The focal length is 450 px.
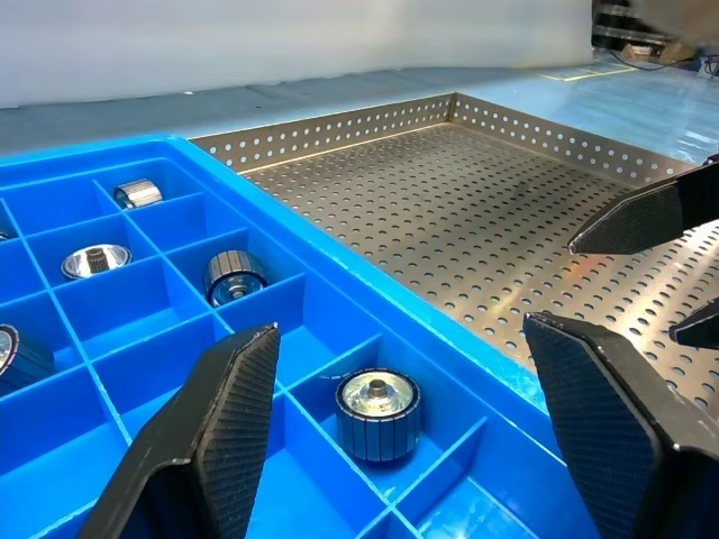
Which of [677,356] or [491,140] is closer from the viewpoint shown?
[677,356]

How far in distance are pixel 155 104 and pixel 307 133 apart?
0.806ft

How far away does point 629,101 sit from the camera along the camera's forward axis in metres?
0.809

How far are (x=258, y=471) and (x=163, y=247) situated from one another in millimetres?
234

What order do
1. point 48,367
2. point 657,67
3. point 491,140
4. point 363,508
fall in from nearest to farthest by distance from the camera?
1. point 363,508
2. point 48,367
3. point 491,140
4. point 657,67

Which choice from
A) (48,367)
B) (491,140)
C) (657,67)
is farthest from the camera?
(657,67)

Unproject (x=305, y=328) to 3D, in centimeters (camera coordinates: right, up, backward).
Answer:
(-3.0, -2.9, -24.1)

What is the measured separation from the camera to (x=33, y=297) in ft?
0.637

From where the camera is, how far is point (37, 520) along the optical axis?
153mm

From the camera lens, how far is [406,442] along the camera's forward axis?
172mm

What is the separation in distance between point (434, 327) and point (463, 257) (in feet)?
0.532

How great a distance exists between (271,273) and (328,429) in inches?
3.81

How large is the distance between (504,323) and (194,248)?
186mm

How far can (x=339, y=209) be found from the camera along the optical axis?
0.366 metres

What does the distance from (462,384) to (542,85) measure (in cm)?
84.7

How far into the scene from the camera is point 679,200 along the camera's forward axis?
189mm

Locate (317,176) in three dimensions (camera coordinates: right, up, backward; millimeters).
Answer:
(-42, 94, -422)

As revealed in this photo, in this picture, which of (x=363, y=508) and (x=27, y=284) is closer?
(x=363, y=508)

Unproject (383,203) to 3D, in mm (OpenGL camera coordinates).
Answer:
(20, 62, -383)

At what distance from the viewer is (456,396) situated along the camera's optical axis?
17.0 cm

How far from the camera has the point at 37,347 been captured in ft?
0.608

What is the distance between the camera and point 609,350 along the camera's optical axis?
0.251 feet

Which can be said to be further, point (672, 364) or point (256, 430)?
point (672, 364)
